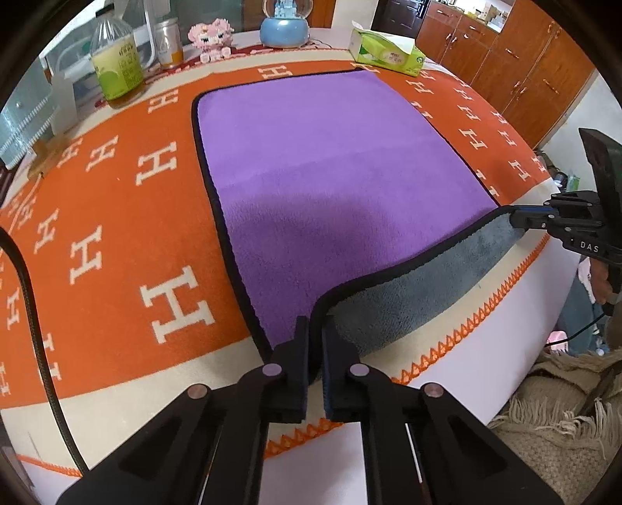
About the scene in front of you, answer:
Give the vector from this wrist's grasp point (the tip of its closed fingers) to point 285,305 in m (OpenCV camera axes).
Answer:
(-0.015, -0.008, 0.021)

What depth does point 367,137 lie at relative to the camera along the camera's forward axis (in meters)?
0.22

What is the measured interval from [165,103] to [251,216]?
9.93 inches

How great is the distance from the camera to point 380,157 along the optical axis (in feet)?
0.70

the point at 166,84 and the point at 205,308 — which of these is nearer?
the point at 205,308

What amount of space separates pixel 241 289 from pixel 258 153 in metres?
0.12

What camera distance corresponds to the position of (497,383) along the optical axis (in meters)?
0.15

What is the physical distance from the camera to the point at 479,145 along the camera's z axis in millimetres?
274

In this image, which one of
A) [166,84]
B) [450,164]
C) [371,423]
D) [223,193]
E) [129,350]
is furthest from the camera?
[166,84]

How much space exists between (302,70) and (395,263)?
1.091 feet

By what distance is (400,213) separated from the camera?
0.19m

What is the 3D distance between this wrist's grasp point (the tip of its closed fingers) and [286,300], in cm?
2.9

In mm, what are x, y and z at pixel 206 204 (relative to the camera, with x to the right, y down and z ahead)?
(-83, -47, 176)

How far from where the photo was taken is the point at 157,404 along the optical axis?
0.383 feet

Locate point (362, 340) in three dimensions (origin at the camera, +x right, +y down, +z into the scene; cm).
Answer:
(3.1, 4.6, 13.4)

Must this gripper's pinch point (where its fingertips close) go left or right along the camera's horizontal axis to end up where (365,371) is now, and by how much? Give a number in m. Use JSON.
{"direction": "right", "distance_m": 0.020}

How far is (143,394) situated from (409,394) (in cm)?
16.4

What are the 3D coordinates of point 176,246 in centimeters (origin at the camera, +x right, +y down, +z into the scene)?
(-10.0, -1.3, 16.0)

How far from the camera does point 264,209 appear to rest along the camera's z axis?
175 millimetres

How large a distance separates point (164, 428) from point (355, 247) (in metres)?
0.16

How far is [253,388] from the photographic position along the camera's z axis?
68 mm

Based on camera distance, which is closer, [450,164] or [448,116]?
[450,164]

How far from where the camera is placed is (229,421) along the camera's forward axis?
0.05 meters

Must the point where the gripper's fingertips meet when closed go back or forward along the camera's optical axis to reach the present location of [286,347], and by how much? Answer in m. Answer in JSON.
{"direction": "back", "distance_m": 0.036}

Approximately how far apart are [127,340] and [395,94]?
0.43 m

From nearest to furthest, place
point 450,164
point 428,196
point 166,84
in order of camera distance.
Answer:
point 428,196 → point 450,164 → point 166,84

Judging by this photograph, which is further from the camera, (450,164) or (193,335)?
(450,164)
